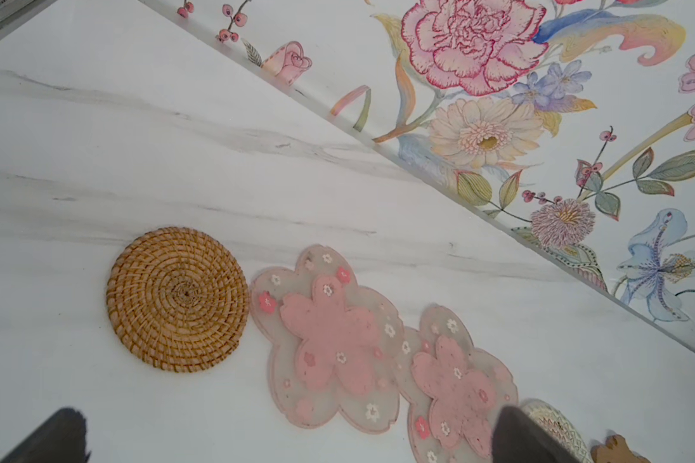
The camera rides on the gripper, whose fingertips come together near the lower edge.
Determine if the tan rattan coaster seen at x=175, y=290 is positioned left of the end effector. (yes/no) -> Yes
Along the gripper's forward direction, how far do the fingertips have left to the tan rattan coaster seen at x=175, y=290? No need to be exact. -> Roughly 0.20 m
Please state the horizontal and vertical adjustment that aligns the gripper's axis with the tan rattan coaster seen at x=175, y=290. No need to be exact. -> 0.08 m left and 0.12 m down
